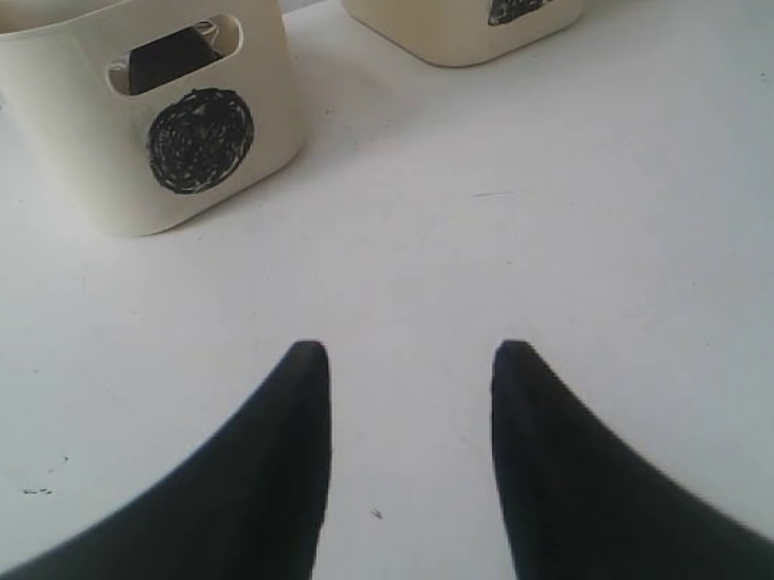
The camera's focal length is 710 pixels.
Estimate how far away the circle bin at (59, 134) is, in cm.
38.4
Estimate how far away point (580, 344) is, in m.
0.314
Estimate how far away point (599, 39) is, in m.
0.552
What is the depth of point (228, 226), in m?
0.436
